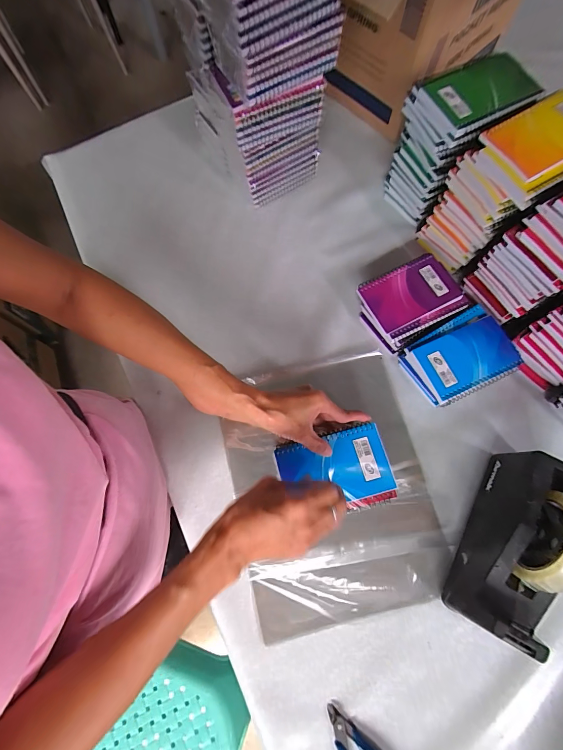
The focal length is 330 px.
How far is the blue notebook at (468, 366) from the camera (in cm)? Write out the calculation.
Edge pixels: (415, 383), (507, 337)
Physical size ≈ 14.6 cm
Size in pixels = √((507 - 415)² + (383 - 337)²) = 103 px
Distance = focal length × physical size / size in pixels = 330 × 14.6 / 103 = 46.8 cm
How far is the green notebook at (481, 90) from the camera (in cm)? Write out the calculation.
Edge pixels: (407, 118), (525, 71)
Physical size ≈ 16.0 cm
Size in pixels = √((525 - 407)² + (118 - 71)²) = 127 px
Distance = focal length × physical size / size in pixels = 330 × 16.0 / 127 = 41.6 cm
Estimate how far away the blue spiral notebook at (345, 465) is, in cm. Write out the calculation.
Edge pixels: (281, 479), (384, 448)
Physical size ≈ 13.2 cm
Size in pixels = √((384 - 281)² + (479 - 448)²) = 108 px
Distance = focal length × physical size / size in pixels = 330 × 13.2 / 108 = 40.3 cm
